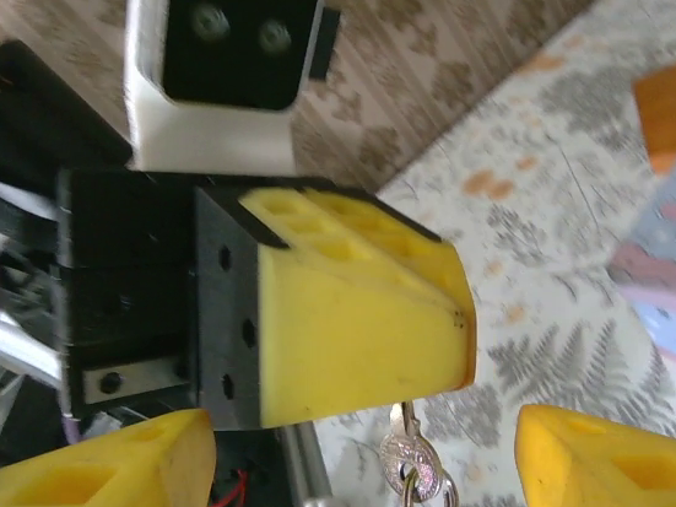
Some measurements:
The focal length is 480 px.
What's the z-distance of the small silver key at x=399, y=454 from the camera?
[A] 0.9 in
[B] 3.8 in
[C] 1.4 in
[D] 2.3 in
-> B
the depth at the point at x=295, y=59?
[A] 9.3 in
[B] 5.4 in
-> B
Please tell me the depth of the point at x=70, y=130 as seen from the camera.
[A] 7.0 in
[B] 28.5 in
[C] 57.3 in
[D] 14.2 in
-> A
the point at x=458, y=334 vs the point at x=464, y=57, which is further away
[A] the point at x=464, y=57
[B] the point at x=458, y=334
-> A
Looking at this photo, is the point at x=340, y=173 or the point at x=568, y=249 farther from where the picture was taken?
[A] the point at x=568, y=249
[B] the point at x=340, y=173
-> B
